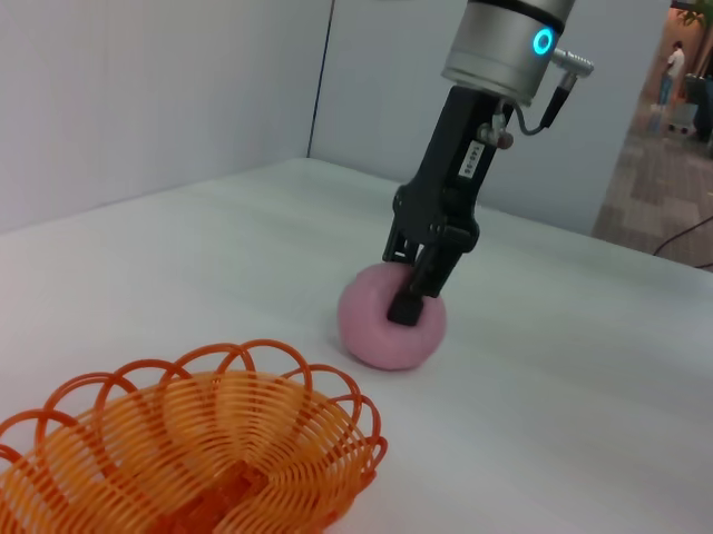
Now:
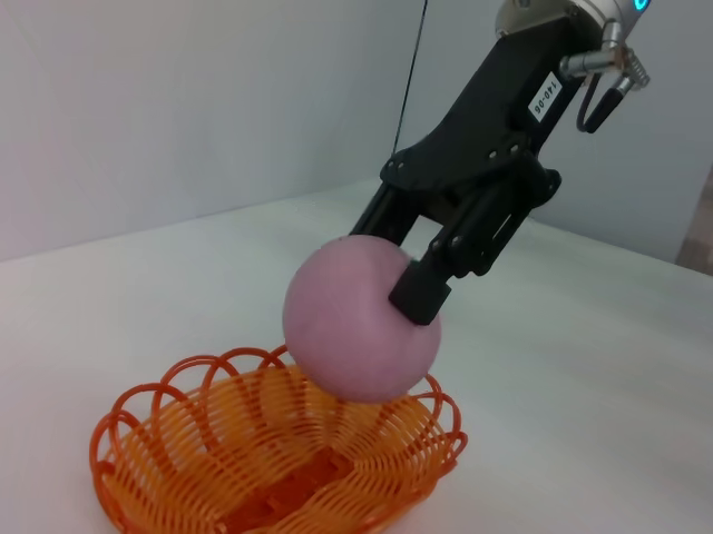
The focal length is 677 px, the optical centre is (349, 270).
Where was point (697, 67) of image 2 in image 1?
[611, 38]
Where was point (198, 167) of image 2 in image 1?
[99, 150]
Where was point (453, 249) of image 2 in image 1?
moved
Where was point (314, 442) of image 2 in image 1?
[225, 456]
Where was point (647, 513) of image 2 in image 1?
[571, 502]
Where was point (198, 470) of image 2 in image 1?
[94, 500]
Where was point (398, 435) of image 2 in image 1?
[316, 442]
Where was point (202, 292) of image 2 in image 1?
[105, 289]
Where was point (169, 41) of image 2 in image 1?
[57, 14]
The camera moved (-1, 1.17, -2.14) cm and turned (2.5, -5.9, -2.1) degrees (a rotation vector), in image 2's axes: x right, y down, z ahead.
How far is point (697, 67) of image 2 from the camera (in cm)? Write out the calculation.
In image 1: (611, 38)
Lens distortion: small
Without the rotation = (611, 38) rotated by (-2.5, 5.9, 2.1) degrees = (699, 72)
Parallax in y = 72 - 67 = 5 px, too small to triangulate
Estimated depth ~ 71.3 cm
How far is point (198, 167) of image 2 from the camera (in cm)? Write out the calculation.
In image 1: (99, 150)
Lens distortion: small
Without the rotation = (99, 150) rotated by (-2.5, 5.9, 2.1) degrees = (181, 176)
Parallax in x = 181 - 198 = -17 px
Pixels from centre = 181 - 349 = -168 px
Depth = (focal length * move right - pixels from centre * move ahead) / parallax = (677 * (-1) - (-168) * (-2.14)) / (-17) = (-677 - 359.52) / (-17) = -1036.52 / (-17) = 61.0 cm
